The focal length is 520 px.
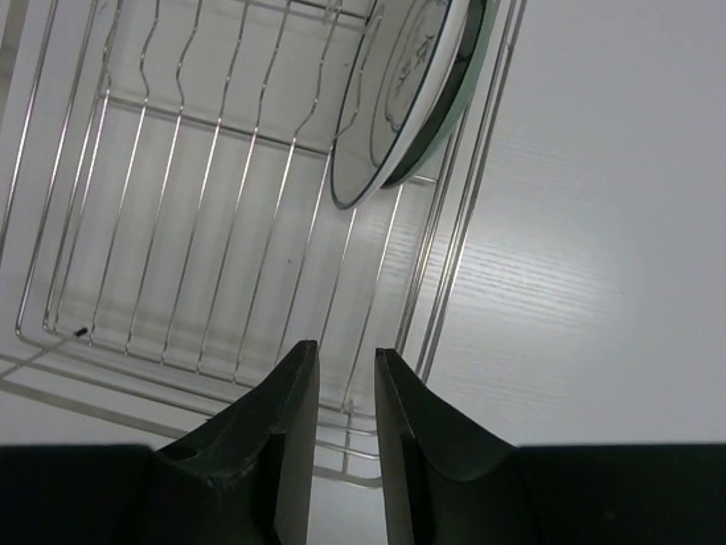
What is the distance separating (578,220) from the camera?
42.7cm

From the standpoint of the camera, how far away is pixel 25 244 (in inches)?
16.85

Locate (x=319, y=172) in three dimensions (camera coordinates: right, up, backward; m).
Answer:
(-0.036, 0.082, -0.428)

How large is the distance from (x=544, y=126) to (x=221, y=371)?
333mm

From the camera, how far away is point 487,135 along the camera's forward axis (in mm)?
426

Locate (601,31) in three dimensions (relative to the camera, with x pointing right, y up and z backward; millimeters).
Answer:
(193, 195, -425)

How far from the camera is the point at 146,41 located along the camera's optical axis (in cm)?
42.4

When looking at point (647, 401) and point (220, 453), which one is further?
point (647, 401)

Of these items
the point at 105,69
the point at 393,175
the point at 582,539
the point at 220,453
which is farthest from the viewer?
the point at 105,69

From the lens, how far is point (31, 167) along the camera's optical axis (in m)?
0.427

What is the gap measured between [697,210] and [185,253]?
1.384 ft

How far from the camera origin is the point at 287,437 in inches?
3.41

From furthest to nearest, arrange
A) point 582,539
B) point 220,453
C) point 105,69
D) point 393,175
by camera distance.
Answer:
point 105,69, point 393,175, point 220,453, point 582,539

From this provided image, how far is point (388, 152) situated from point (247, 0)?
25.0 centimetres

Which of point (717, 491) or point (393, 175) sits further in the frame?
point (393, 175)

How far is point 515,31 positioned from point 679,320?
27.2 centimetres

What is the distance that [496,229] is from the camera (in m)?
0.428

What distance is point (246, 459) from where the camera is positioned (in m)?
0.069

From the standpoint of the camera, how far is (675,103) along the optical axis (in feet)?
1.397

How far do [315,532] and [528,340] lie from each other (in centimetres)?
24.1

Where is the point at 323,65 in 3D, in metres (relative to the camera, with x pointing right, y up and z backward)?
(-0.032, 0.168, -0.425)

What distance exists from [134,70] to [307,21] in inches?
5.84
